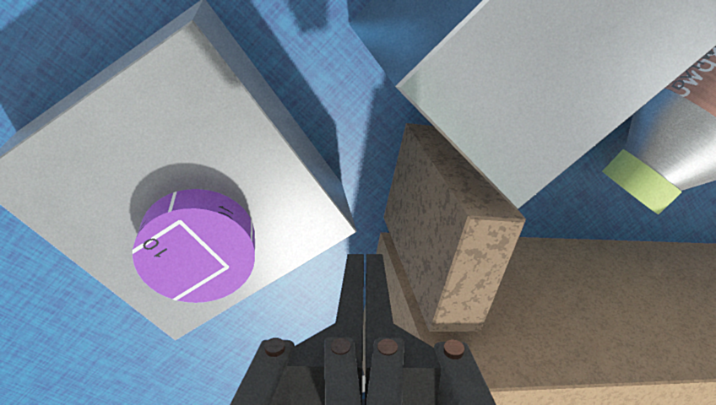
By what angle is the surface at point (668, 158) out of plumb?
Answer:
About 39 deg
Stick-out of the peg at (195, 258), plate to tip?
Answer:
About 0.5 inches
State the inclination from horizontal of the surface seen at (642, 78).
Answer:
About 0 deg
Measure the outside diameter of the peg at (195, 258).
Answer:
About 1.6 inches
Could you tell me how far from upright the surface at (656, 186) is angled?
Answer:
About 66 deg
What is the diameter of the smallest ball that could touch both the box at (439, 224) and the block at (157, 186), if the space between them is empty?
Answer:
About 0.9 inches
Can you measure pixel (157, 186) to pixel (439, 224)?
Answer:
About 3.8 inches
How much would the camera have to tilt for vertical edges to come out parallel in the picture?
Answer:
About 57 deg
